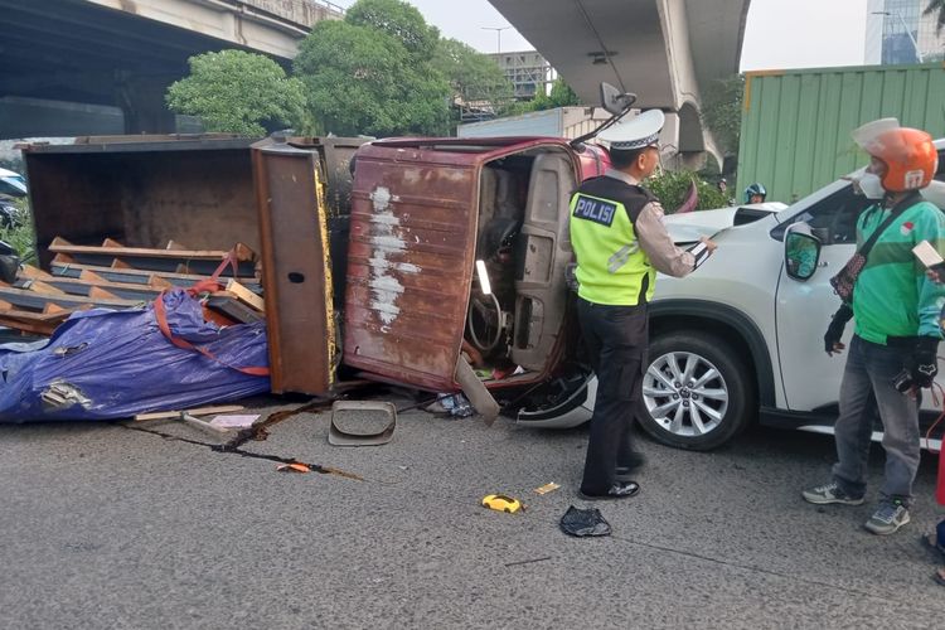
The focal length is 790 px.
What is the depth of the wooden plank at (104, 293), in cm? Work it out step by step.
Opposite edges: (89, 290), (120, 298)
True size ~ 26.0 cm
Apparent size = sqrt((120 - 89)**2 + (298 - 290)**2) = 32 px
Depth = focal length * true size / apparent size = 790 * 26.0 / 32 = 641.9 cm
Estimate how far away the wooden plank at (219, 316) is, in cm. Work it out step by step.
Opposite edges: (201, 308), (238, 323)
True size ~ 28.6 cm
Apparent size = sqrt((238 - 201)**2 + (323 - 308)**2) = 40 px
Depth = focal length * true size / apparent size = 790 * 28.6 / 40 = 564.9 cm
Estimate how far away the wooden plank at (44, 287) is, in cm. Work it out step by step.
Opposite edges: (27, 283), (66, 293)
True size ~ 33.1 cm
Apparent size = sqrt((66 - 27)**2 + (293 - 283)**2) = 40 px
Depth = focal length * true size / apparent size = 790 * 33.1 / 40 = 653.7 cm
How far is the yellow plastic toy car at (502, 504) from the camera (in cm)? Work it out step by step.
Opposite edges: (481, 499), (523, 507)
True size ~ 21.0 cm
Apparent size = sqrt((523 - 481)**2 + (507 - 499)**2) = 43 px
Depth = focal length * true size / apparent size = 790 * 21.0 / 43 = 385.8 cm
